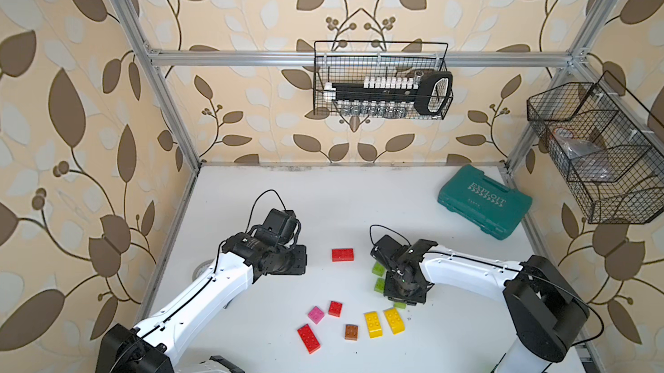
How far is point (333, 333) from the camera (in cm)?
85.3
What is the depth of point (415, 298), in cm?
79.9
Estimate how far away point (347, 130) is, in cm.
115.1
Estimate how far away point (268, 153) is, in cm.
122.6
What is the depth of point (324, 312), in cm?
88.5
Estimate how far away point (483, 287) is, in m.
0.536
